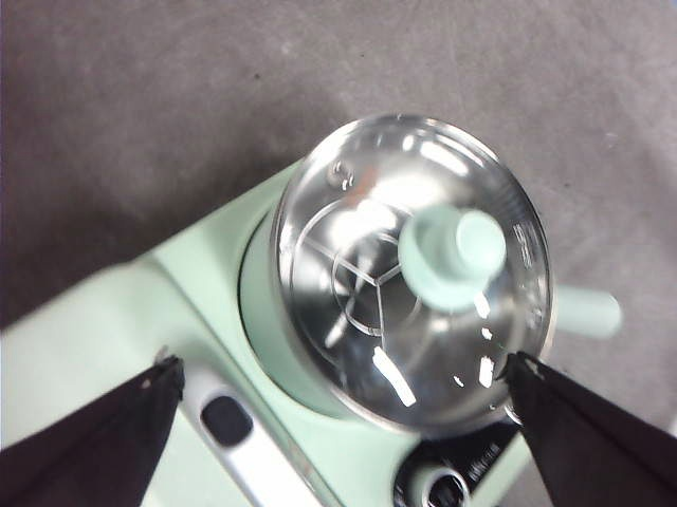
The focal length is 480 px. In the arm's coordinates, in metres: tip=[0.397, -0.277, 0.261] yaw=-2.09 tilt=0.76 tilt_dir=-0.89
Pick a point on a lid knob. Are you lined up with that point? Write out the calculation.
Lid knob: pixel (454, 257)
Where the gripper would land if lowered straight down: (252, 401)
Gap right in the image ≈ 0.063 m
Gap up in the image ≈ 0.053 m
Image right, in the arm's axes = (cos(yaw), sin(yaw)) = (cos(-2.09), sin(-2.09)) = (-0.496, -0.868)
Image up, in the arm's axes = (-sin(yaw), cos(yaw)) = (0.868, -0.496)
Move = gap right × image right + gap up × image up = 0.063 × (-0.496, -0.868) + 0.053 × (0.868, -0.496) = (0.015, -0.081) m
Goal = tip + move = (0.397, -0.277) + (0.015, -0.081) = (0.412, -0.358) m
Distance to move = √(0.015² + (-0.081)²) = 0.082 m
Lined up (within 0.02 m)? 0.082 ≥ 0.02, so no
